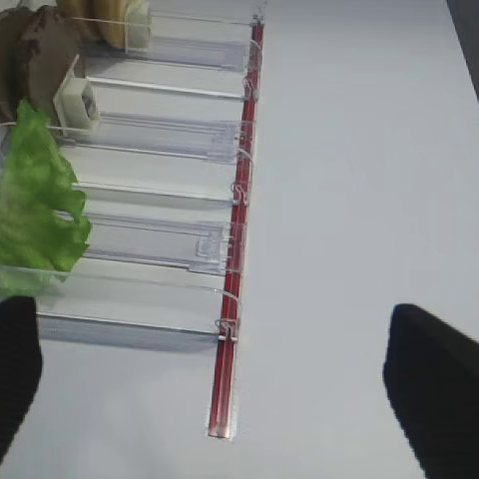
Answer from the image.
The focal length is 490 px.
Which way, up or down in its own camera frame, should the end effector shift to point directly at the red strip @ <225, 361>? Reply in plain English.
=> Direction: down.
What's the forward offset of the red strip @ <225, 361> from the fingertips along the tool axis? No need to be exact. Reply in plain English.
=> Looks like 13 centimetres.
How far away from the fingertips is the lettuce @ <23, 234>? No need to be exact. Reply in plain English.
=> approx 20 centimetres
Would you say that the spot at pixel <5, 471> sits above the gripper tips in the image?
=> No.
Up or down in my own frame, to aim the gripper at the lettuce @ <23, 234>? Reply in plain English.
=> It's down in the gripper's frame.
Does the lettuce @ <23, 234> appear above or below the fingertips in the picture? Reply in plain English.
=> In the picture, the lettuce @ <23, 234> is above the fingertips.
